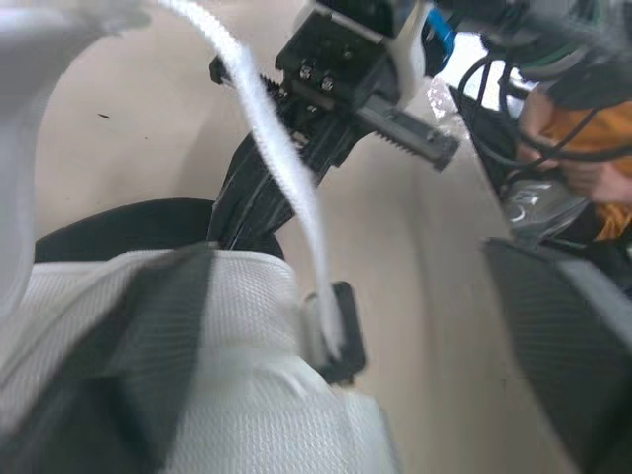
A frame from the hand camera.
(1) How much distance separates the camera from pixel x=199, y=247, in m?
Solution: Roughly 0.096m.
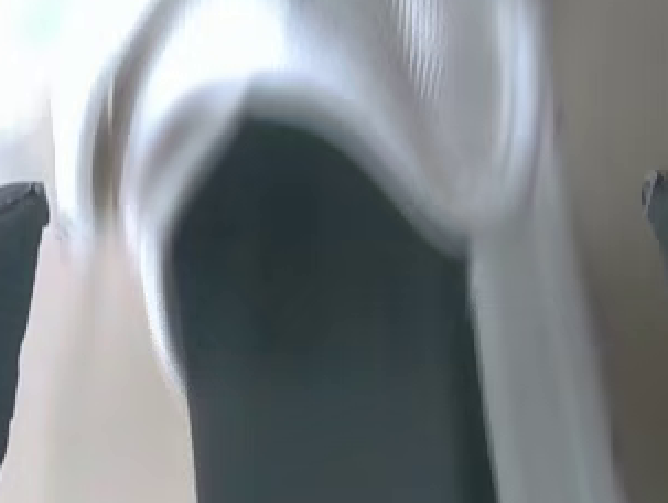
(2) How much distance separates the camera from pixel x=567, y=402, in m?
Solution: Roughly 0.124m.
